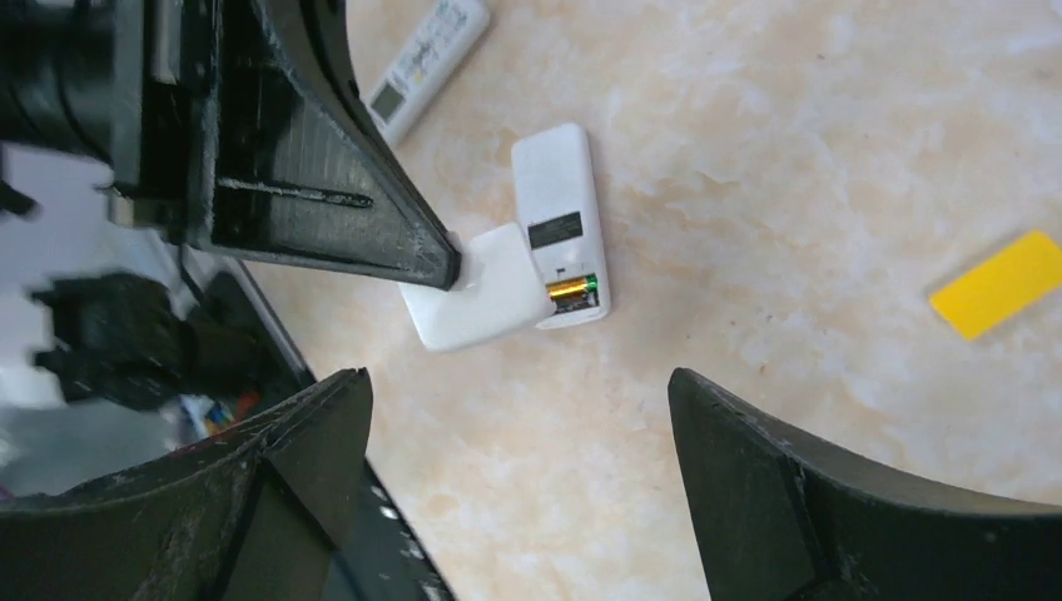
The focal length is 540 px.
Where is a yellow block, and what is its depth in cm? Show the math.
Location: (1008, 282)
Endpoints: (985, 260), (1018, 311)
Size in pixels = √((1018 - 985)² + (311 - 260)²) = 61 px
Physical size ≈ 2.6 cm
Distance from the camera = focal length · physical size / size in pixels = 540 · 2.6 / 61 = 23.0 cm
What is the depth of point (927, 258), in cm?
27.1
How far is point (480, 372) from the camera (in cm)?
37.5
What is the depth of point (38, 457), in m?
0.604
